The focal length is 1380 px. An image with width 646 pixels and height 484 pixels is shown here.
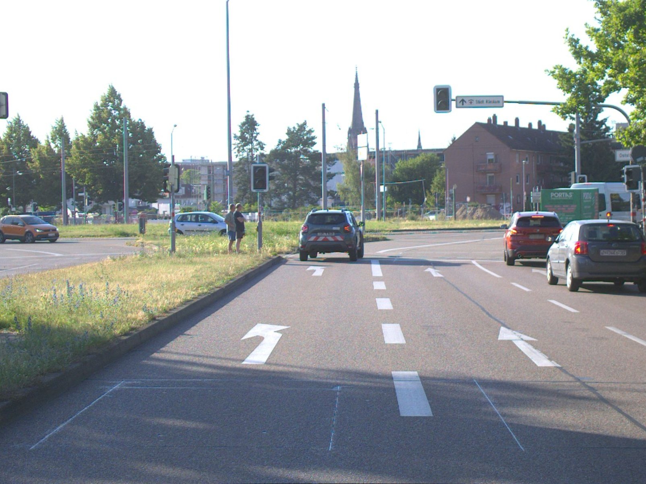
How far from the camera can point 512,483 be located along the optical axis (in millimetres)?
8133

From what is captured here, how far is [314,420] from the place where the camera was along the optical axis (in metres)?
10.6

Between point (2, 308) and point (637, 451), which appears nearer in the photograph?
point (637, 451)

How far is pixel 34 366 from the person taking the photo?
1175 cm

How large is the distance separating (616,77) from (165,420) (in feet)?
81.5

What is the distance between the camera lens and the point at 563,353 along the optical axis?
15714 millimetres

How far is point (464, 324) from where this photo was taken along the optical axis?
1932 cm

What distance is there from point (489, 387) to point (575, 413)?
1728 mm

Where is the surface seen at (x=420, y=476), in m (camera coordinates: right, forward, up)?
(0.58, 8.26, -1.39)

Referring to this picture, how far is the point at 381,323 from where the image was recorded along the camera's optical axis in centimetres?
1962

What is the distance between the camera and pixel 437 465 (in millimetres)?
8627

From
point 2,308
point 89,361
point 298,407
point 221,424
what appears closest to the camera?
point 221,424

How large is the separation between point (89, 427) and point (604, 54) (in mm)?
24941

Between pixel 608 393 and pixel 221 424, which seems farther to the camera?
pixel 608 393

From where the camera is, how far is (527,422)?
10441mm

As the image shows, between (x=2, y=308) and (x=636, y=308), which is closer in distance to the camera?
(x=2, y=308)

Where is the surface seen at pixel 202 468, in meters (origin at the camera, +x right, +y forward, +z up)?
(-0.74, 8.51, -1.38)

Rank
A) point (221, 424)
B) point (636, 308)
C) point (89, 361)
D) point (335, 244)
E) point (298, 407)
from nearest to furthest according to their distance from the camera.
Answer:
1. point (221, 424)
2. point (298, 407)
3. point (89, 361)
4. point (636, 308)
5. point (335, 244)

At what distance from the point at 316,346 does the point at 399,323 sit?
3.46 metres

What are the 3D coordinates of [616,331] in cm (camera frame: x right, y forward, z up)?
(399, 1876, -120)

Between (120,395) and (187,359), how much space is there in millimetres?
2986

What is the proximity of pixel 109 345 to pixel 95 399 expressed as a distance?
103 inches

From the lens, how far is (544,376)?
13.4 metres
